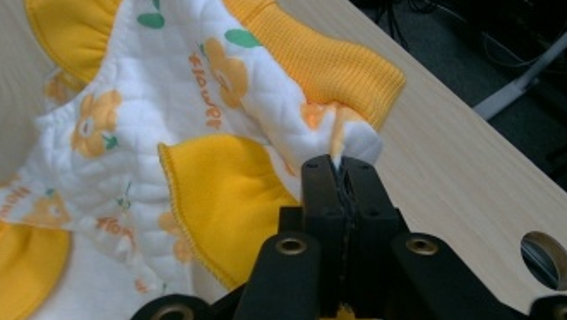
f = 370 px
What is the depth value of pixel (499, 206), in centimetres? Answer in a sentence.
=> From the lens, pixel (499, 206) is about 31.3 centimetres away.
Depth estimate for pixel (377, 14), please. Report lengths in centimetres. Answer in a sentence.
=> In camera coordinates, pixel (377, 14) has a depth of 152.1 centimetres.
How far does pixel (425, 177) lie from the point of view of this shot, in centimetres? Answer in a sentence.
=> From where the picture was taken, pixel (425, 177) is about 31.2 centimetres away.
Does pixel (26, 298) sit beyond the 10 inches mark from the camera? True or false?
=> False
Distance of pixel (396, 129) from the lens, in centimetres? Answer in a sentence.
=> The distance from the camera to pixel (396, 129) is 33.6 centimetres.
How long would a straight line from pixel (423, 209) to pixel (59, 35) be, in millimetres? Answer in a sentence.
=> distance from pixel (423, 209) to pixel (59, 35) is roughly 265 millimetres
